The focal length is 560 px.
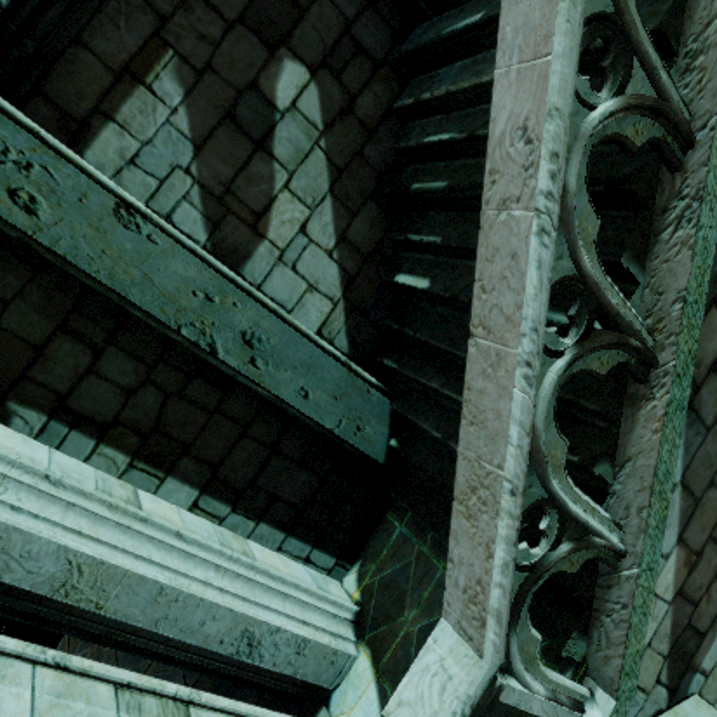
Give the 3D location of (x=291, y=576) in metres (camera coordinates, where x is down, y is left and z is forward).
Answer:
(1.78, 0.55, 4.70)

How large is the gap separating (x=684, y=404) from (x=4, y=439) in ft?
13.3

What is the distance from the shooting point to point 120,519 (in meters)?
3.75

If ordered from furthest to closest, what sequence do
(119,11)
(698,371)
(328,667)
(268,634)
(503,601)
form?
(328,667)
(268,634)
(119,11)
(698,371)
(503,601)

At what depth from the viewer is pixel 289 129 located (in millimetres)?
4341

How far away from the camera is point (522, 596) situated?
288cm

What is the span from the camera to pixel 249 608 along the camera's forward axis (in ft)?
13.8

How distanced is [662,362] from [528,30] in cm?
180

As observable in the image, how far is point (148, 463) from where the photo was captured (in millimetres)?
4510

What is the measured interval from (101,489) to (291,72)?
3374 millimetres

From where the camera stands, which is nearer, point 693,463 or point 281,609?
point 693,463

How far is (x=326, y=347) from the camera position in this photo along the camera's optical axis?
4.68 metres

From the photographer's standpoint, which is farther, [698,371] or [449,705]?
[698,371]

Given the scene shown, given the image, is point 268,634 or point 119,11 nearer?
point 119,11

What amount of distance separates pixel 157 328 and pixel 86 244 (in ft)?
2.41

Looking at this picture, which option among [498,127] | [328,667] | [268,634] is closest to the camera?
[498,127]

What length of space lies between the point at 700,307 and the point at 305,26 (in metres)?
3.45

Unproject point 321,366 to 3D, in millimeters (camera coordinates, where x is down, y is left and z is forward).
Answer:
(53, 317, 4728)

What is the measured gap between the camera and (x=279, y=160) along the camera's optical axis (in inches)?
171

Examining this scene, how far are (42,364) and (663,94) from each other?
4131 mm

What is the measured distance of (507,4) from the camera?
7.29 ft

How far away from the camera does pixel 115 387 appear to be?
423cm

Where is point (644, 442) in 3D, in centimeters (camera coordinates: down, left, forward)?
(45, -156, 306)
